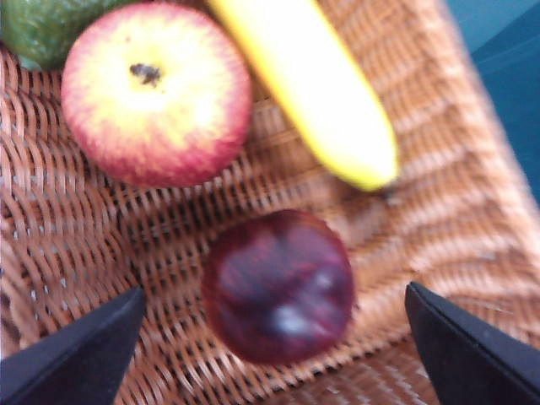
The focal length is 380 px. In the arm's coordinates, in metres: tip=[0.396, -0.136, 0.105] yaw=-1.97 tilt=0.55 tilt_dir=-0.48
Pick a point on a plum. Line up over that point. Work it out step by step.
Plum: pixel (278, 286)
Where the gripper would land: (279, 294)
Error right in the image ≈ 0.000 m
Error up in the image ≈ 0.003 m
Image right, in the arm's axes = (cos(yaw), sin(yaw)) = (cos(-1.97), sin(-1.97)) = (-0.389, -0.921)
Image up, in the arm's axes = (-sin(yaw), cos(yaw)) = (0.921, -0.389)
Move = error right × image right + error up × image up = 0.000 × (-0.389, -0.921) + 0.003 × (0.921, -0.389) = (0.003, -0.001) m
New position = tip + move = (0.396, -0.136) + (0.003, -0.001) = (0.399, -0.137) m
Length of the move = √(0.003² + (-0.001)²) = 0.003 m
Already lined up (within 0.02 m)? 0.003 < 0.02, so yes
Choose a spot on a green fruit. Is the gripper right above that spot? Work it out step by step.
Green fruit: pixel (42, 25)
Where the gripper would land: (279, 294)
Error right in the image ≈ -0.091 m
Error up in the image ≈ 0.104 m
Image right, in the arm's axes = (cos(yaw), sin(yaw)) = (cos(-1.97), sin(-1.97)) = (-0.389, -0.921)
Image up, in the arm's axes = (-sin(yaw), cos(yaw)) = (0.921, -0.389)
Move = error right × image right + error up × image up = -0.091 × (-0.389, -0.921) + 0.104 × (0.921, -0.389) = (0.131, 0.043) m
New position = tip + move = (0.396, -0.136) + (0.131, 0.043) = (0.527, -0.093) m
Length of the move = √(0.131² + 0.043²) = 0.138 m
Lined up (within 0.02 m)? 0.138 ≥ 0.02, so no
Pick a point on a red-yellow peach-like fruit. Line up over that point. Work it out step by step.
Red-yellow peach-like fruit: pixel (156, 92)
Where the gripper would land: (279, 294)
Error right in the image ≈ -0.040 m
Error up in the image ≈ 0.067 m
Image right, in the arm's axes = (cos(yaw), sin(yaw)) = (cos(-1.97), sin(-1.97)) = (-0.389, -0.921)
Image up, in the arm's axes = (-sin(yaw), cos(yaw)) = (0.921, -0.389)
Move = error right × image right + error up × image up = -0.040 × (-0.389, -0.921) + 0.067 × (0.921, -0.389) = (0.077, 0.011) m
New position = tip + move = (0.396, -0.136) + (0.077, 0.011) = (0.473, -0.125) m
Length of the move = √(0.077² + 0.011²) = 0.078 m
Already lined up (within 0.02 m)? 0.078 ≥ 0.02, so no
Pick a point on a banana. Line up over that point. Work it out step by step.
Banana: pixel (308, 84)
Where the gripper would land: (279, 294)
Error right in the image ≈ 0.013 m
Error up in the image ≈ 0.084 m
Image right, in the arm's axes = (cos(yaw), sin(yaw)) = (cos(-1.97), sin(-1.97)) = (-0.389, -0.921)
Image up, in the arm's axes = (-sin(yaw), cos(yaw)) = (0.921, -0.389)
Move = error right × image right + error up × image up = 0.013 × (-0.389, -0.921) + 0.084 × (0.921, -0.389) = (0.072, -0.045) m
New position = tip + move = (0.396, -0.136) + (0.072, -0.045) = (0.468, -0.181) m
Length of the move = √(0.072² + (-0.045)²) = 0.085 m
Already lined up (within 0.02 m)? 0.085 ≥ 0.02, so no
